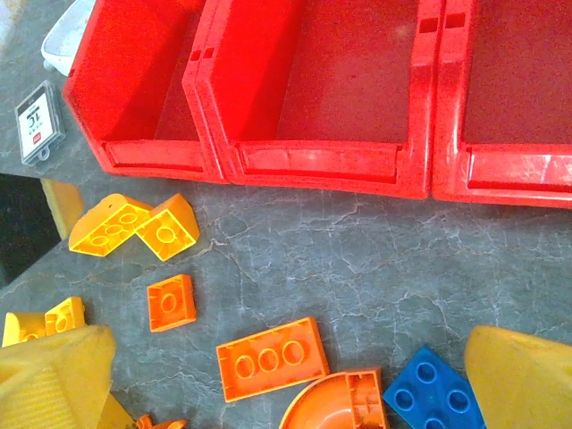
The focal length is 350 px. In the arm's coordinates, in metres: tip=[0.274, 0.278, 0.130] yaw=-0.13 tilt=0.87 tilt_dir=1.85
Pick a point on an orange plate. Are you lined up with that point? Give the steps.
Orange plate: at (270, 358)
Going straight down, the gripper lands at: (379, 334)
Offset right in the image ≈ -0.062 m
Offset up in the image ≈ -0.013 m
Image right, in the arm's axes = (cos(yaw), sin(yaw)) = (cos(-0.13), sin(-0.13)) = (0.992, -0.130)
Image up, in the arm's axes = (-sin(yaw), cos(yaw)) = (0.130, 0.992)
Move = offset right * image right + offset up * image up = -0.062 * (0.992, -0.130) + (-0.013) * (0.130, 0.992) = (-0.063, -0.005) m
New position = tip + move = (0.274, 0.278) + (-0.063, -0.005) = (0.211, 0.273) m
Distance to move = sqrt((-0.063)^2 + (-0.005)^2) = 0.063 m
Lined up (within 0.02 m)? 0.063 >= 0.02, so no
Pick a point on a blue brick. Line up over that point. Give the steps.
Blue brick: at (433, 393)
Going straight down, the gripper lands at: (379, 334)
Offset right in the image ≈ 0.026 m
Offset up in the image ≈ -0.025 m
Image right, in the arm's axes = (cos(yaw), sin(yaw)) = (cos(-0.13), sin(-0.13)) = (0.992, -0.130)
Image up, in the arm's axes = (-sin(yaw), cos(yaw)) = (0.130, 0.992)
Move = offset right * image right + offset up * image up = 0.026 * (0.992, -0.130) + (-0.025) * (0.130, 0.992) = (0.023, -0.028) m
New position = tip + move = (0.274, 0.278) + (0.023, -0.028) = (0.297, 0.250) m
Distance to move = sqrt(0.023^2 + (-0.028)^2) = 0.036 m
Lined up before moving (within 0.02 m)? 0.036 >= 0.02, so no
